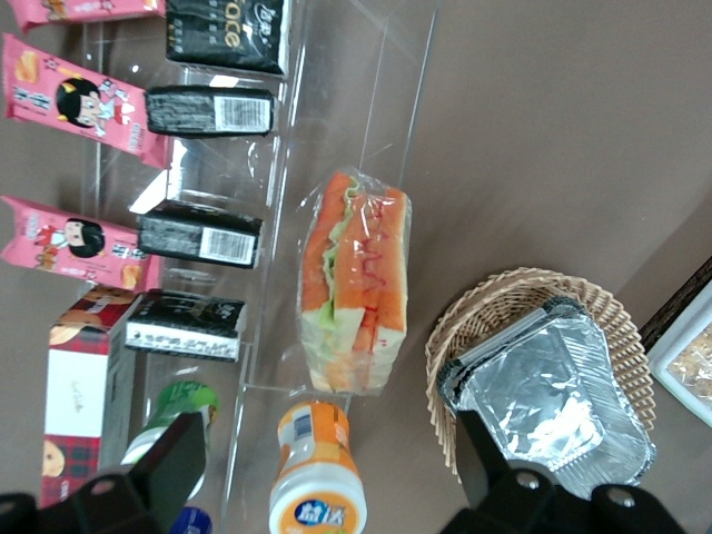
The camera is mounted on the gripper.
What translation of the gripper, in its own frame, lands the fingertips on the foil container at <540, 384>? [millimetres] right: 198 millimetres, down: 108 millimetres and forward: 287 millimetres
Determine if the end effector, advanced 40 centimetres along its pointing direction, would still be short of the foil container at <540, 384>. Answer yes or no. no
